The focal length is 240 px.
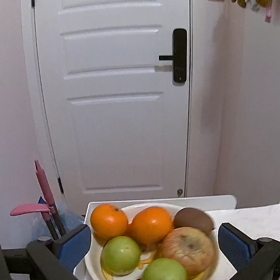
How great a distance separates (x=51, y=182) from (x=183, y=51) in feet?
3.474

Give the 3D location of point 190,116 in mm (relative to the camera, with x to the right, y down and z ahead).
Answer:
(269, -126, 1297)

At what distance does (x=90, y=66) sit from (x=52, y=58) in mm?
207

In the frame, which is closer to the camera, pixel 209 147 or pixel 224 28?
pixel 224 28

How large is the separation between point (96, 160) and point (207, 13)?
100.3 cm

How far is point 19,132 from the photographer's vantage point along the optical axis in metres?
1.077

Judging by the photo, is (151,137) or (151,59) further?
(151,137)

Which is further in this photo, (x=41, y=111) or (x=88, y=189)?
(x=88, y=189)

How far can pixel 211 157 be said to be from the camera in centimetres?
140.2

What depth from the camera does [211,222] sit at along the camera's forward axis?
34.8 cm

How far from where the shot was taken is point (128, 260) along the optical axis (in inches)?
11.74

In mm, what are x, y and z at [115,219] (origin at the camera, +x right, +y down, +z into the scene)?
(-36, 113, 336)

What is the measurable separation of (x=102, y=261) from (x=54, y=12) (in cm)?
116.9

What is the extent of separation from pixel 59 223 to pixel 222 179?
1.032 metres

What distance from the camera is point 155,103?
126.7cm

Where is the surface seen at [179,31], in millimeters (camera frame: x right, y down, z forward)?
(181, -537, 1103)

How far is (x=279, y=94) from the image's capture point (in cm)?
70.9

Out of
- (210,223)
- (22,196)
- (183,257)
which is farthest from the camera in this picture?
(22,196)

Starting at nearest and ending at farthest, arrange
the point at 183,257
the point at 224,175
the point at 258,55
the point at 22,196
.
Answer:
the point at 183,257 < the point at 258,55 < the point at 22,196 < the point at 224,175

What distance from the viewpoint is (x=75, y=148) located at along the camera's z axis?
1355mm

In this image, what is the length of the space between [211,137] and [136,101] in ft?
1.530

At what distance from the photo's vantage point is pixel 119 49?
45.44 inches

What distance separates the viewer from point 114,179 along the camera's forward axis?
1.447 metres
